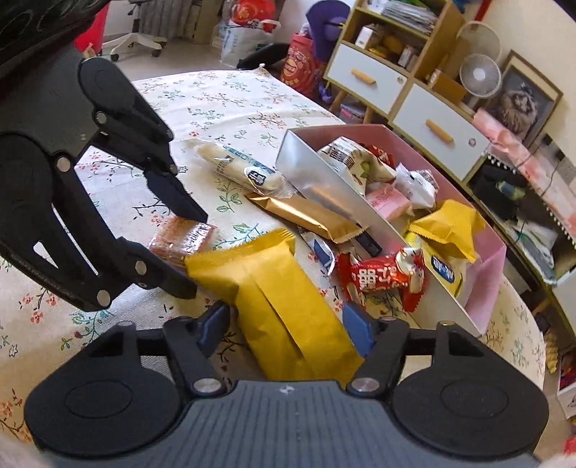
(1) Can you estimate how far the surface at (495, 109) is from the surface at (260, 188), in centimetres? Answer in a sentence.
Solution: The vector from the surface at (260, 188) to the surface at (495, 109) has a length of 115.8 centimetres.
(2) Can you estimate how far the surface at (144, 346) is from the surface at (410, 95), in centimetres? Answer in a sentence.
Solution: The vector from the surface at (410, 95) to the surface at (144, 346) has a length of 108.2 centimetres.
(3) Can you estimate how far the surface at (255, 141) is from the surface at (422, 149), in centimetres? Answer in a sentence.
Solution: The vector from the surface at (422, 149) to the surface at (255, 141) has a length of 84.0 centimetres.
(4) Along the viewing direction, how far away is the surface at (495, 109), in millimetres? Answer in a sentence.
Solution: The surface at (495, 109) appears at a camera distance of 748 millimetres.
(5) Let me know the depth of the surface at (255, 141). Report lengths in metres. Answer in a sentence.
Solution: The surface at (255, 141) has a depth from the camera of 0.303 metres.
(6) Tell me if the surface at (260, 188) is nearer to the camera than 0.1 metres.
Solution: Nope.
